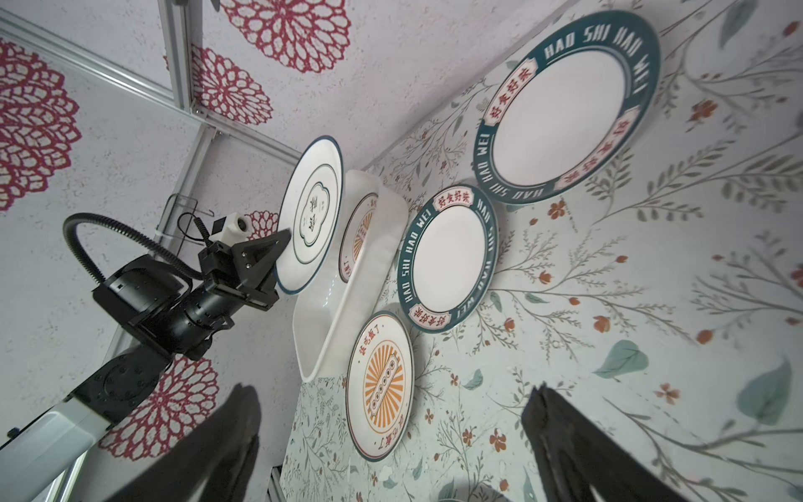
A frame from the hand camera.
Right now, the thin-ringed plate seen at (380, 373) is 13.5 inches from the gripper tips.
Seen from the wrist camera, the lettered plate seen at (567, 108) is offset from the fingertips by 6.6 inches right.
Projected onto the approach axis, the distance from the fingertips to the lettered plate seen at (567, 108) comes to 9.3 inches.
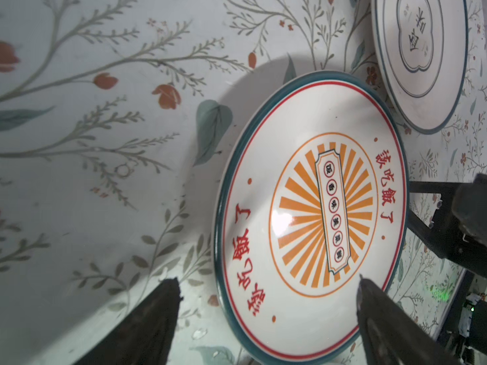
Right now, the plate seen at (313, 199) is 2.9 inches from the gripper tips.
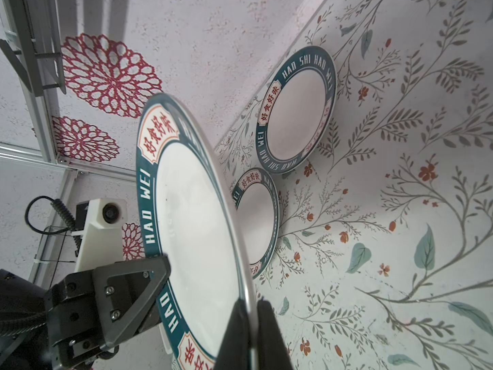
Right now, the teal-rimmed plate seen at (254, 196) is 12.7 inches from the gripper tips.
